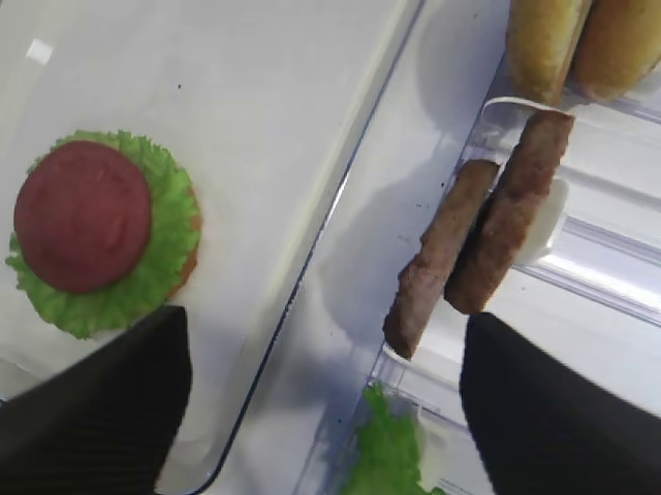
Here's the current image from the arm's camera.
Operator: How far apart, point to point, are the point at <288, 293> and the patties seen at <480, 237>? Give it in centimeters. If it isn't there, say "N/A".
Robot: ~13.3cm
